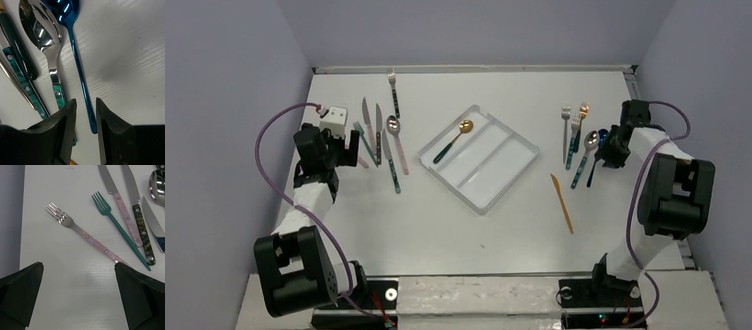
### The teal-handled spoon seen at x=44, y=31 on the left side of the tool?
(A) No
(B) Yes
(B)

### How far ahead of the fingertips is the teal-handled spoon seen at x=44, y=31, measured along the gripper's pointing direction?
(A) 0.049 m
(B) 0.107 m
(A)

### Compute the distance from the fingertips to the blue spoon seen at x=78, y=65.
(A) 0.029 m
(B) 0.072 m
(C) 0.045 m
(C)

